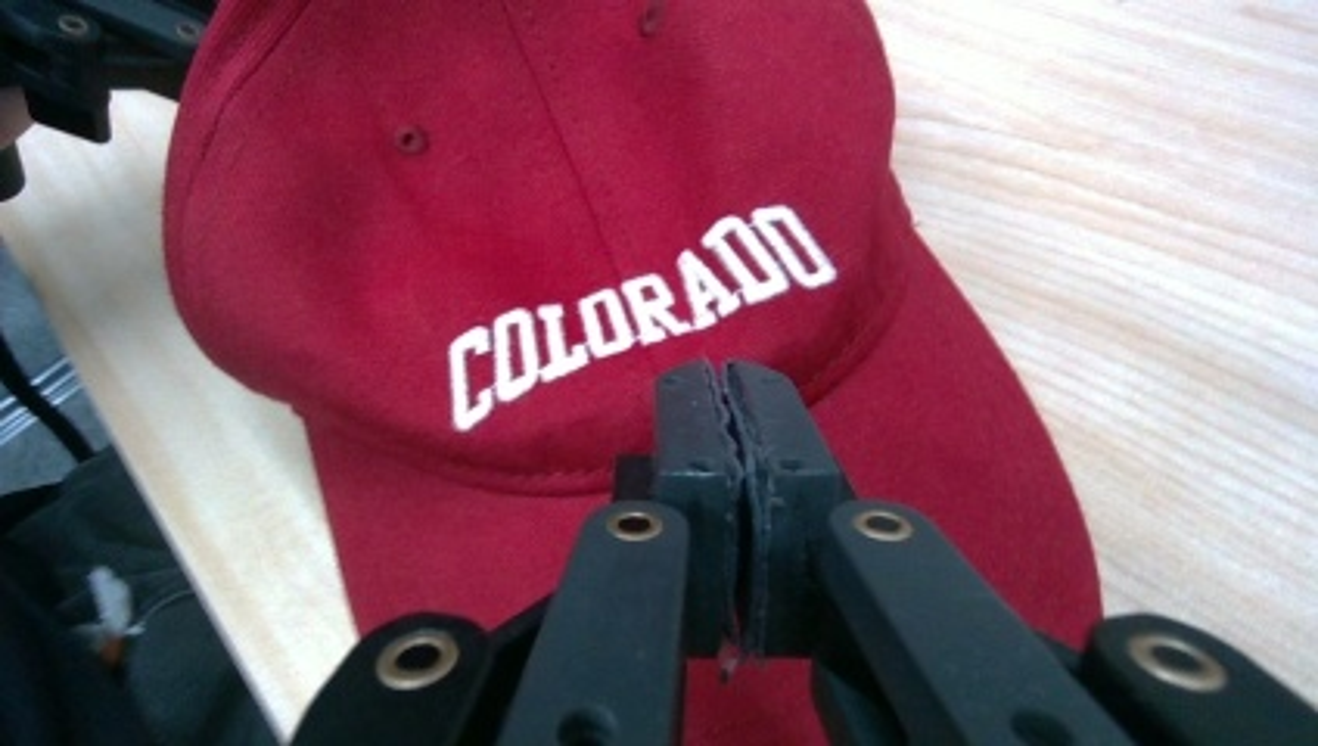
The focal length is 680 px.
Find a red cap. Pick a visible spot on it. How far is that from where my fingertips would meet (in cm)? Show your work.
Where the fingertips would meet: at (711, 411), depth: about 11.2 cm
Red cap: at (520, 200), depth: about 14.5 cm
Ahead = object depth - fingertip depth = 14.5 - 11.2 = 3.3 cm
Right of the fingertips: about -3.8 cm
Down from the fingertips: about -4.3 cm
Distance = sqrt(ahead^2 + right^2 + down^2) = sqrt(3.3^2 + (-3.8)^2 + (-4.3)^2) = 6.6 cm
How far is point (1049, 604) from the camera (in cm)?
12.5
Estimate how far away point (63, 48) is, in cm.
15.2
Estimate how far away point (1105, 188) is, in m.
0.20
